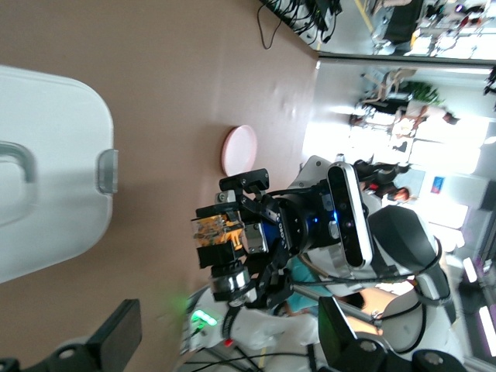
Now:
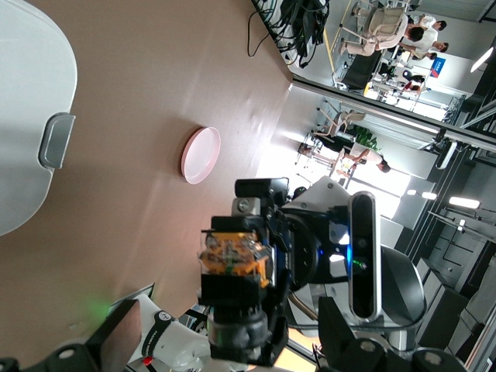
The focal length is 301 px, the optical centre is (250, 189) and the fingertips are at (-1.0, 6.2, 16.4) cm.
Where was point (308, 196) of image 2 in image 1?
[303, 176]
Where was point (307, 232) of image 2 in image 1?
[296, 206]
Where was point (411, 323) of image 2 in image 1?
[425, 268]
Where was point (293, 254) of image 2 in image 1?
[285, 225]
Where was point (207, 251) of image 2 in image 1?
[197, 233]
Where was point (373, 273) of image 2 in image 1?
[356, 229]
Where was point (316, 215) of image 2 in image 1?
[306, 190]
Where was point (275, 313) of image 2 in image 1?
[267, 270]
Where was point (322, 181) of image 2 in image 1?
[311, 161]
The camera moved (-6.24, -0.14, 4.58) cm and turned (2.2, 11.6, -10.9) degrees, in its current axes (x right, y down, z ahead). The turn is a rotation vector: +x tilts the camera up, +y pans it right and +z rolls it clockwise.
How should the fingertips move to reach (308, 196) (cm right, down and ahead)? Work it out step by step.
Same point in image 1: (303, 176)
Lens distortion: small
With the camera's turn undone = (303, 176) rotated by (-2.2, -11.6, 10.9) degrees = (242, 192)
Parallax in x = 242 − 308 = -66 px
Pixels from centre = 242 − 250 = -8 px
Depth = (focal length × move right − pixels from centre × move ahead) ÷ parallax = (301 × (-6.24) − (-8) × 4.58) ÷ (-66) = (-1878.24 − (-36.64)) ÷ (-66) = -1841.6 ÷ (-66) = 27.9 cm
Right of the camera = (x − centre x) × depth ÷ focal length = (308 − 250) × 27.9 ÷ 301 = 5.4 cm
Down from the camera = (y − centre y) × depth ÷ focal length = (196 − 189) × 27.9 ÷ 301 = 0.6 cm
From the fingertips = (right, down, depth) − fingertips = (5.4, 0.6, 27.9) − (-1.0, 6.2, 16.4) = (6.4, -5.6, 11.5) cm
Between the fingers? no
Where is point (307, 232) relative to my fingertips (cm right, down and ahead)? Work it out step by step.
Same point in image 1: (296, 206)
Lens distortion: small
With the camera's turn undone = (296, 206) rotated by (-2.2, -11.6, 10.9) degrees = (230, 220)
Parallax in x = 230 − 307 = -77 px
Pixels from centre = 230 − 250 = -20 px
Depth = (focal length × move right − pixels from centre × move ahead) ÷ parallax = (301 × (-6.24) − (-20) × 4.58) ÷ (-77) = (-1878.24 − (-91.6)) ÷ (-77) = -1786.64 ÷ (-77) = 23.2 cm
Right of the camera = (x − centre x) × depth ÷ focal length = (307 − 250) × 23.2 ÷ 301 = 4.4 cm
Down from the camera = (y − centre y) × depth ÷ focal length = (232 − 189) × 23.2 ÷ 301 = 3.3 cm
From the fingertips = (right, down, depth) − fingertips = (4.4, 3.3, 23.2) − (-1.0, 6.2, 16.4) = (5.4, -2.9, 6.8) cm
Between the fingers? no
